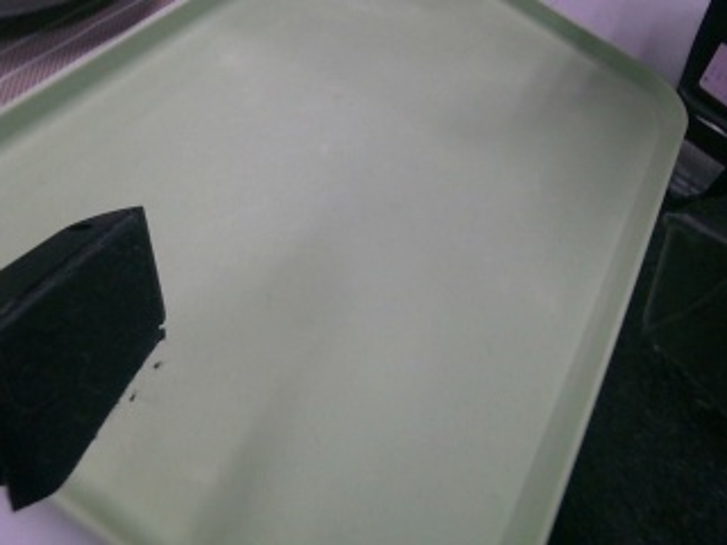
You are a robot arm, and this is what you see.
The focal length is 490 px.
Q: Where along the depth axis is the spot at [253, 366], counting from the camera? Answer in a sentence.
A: The distance from the camera to the spot at [253, 366] is 0.188 metres.
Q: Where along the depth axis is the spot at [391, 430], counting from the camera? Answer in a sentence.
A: The distance from the camera to the spot at [391, 430] is 0.189 metres.
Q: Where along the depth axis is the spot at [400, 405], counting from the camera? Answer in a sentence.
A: The distance from the camera to the spot at [400, 405] is 0.194 metres.
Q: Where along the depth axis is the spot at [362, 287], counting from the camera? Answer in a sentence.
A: The distance from the camera to the spot at [362, 287] is 0.214 metres.
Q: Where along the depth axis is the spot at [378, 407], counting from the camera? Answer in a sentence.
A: The distance from the camera to the spot at [378, 407] is 0.192 metres.
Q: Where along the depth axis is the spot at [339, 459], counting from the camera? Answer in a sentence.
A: The distance from the camera to the spot at [339, 459] is 0.180 metres.
